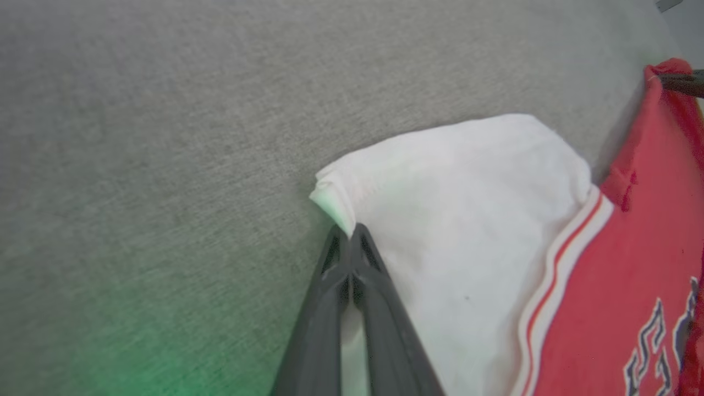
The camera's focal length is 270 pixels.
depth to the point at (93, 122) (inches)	3.8
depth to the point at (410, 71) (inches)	6.3
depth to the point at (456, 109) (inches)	6.5
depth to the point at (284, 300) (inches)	4.2
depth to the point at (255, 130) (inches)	4.7
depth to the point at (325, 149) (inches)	5.1
